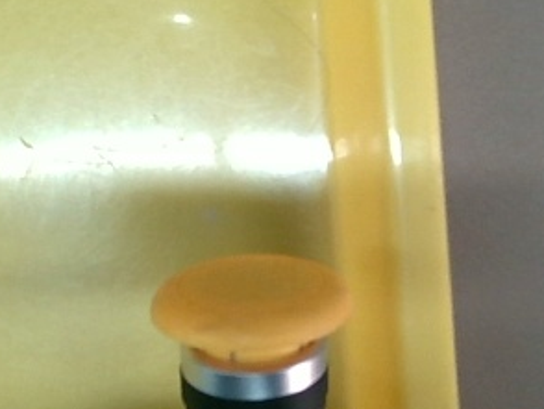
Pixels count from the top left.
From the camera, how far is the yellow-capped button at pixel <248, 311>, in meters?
About 0.137 meters.

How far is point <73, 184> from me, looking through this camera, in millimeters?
It's about 198 millimeters away.

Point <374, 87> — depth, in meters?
0.179 meters, roughly.

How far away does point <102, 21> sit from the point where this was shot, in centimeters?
Looks like 19.8 centimeters.

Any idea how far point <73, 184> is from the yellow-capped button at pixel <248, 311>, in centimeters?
Approximately 8.3 centimeters.

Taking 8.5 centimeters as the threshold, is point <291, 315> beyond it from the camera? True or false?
True

